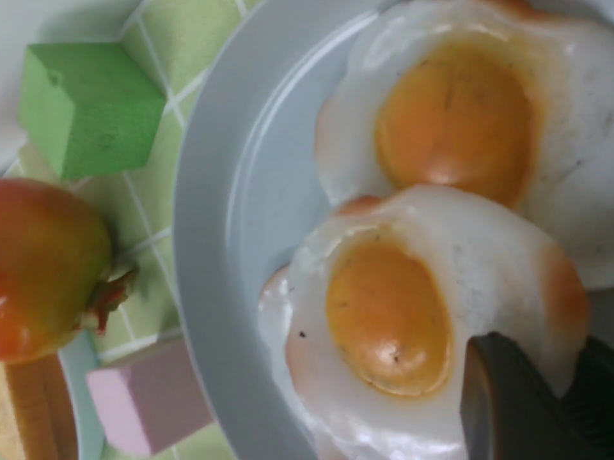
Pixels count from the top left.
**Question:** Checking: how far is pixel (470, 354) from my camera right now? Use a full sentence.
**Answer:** From the viewpoint of this photo, pixel (470, 354) is 111 millimetres away.

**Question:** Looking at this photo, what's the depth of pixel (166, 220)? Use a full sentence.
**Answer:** Looking through the camera, pixel (166, 220) is about 234 millimetres away.

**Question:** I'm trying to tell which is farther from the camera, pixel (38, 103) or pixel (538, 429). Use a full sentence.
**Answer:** Ranking pixel (38, 103) and pixel (538, 429) by depth, the farther comes out as pixel (38, 103).

